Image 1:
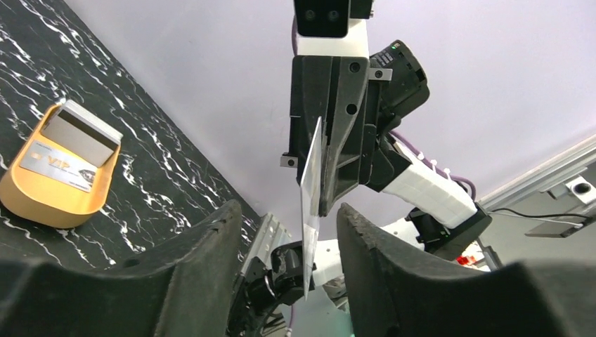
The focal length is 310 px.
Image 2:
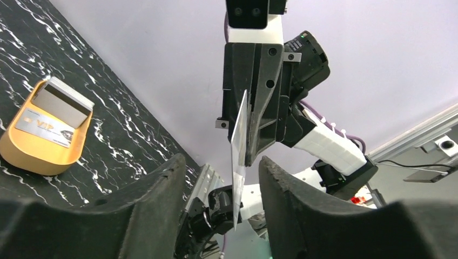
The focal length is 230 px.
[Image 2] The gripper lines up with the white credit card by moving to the left.
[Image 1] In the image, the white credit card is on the left.
